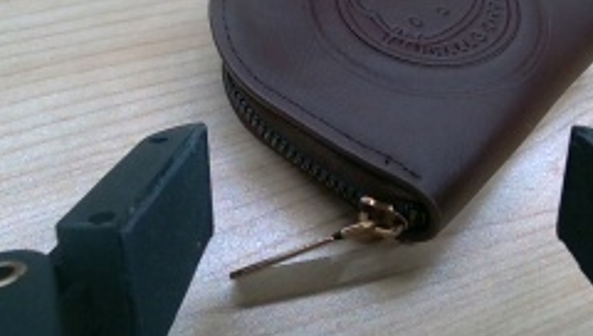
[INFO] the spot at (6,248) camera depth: 12 centimeters
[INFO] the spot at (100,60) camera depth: 15 centimeters
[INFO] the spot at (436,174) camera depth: 11 centimeters
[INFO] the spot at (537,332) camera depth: 12 centimeters
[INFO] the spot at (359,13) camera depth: 13 centimeters
